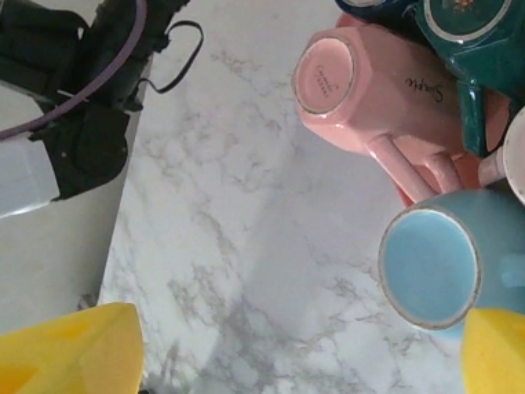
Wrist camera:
Question: If the wrist turned the camera toward the handle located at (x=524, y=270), would it be turning left or right? Format: JSON
Answer: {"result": "right"}

Question: After a pan to centre the light blue mug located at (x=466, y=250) that stops halfway, on which side of centre does the light blue mug remain, right or left? Format: JSON
Answer: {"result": "right"}

Question: Which side border of the image, left or right, has less space between it and the handle? Format: JSON
Answer: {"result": "right"}

Question: Reading the photo left to right like a line of English text, do you come to the light blue mug before or after the photo's centre? Format: JSON
Answer: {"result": "after"}

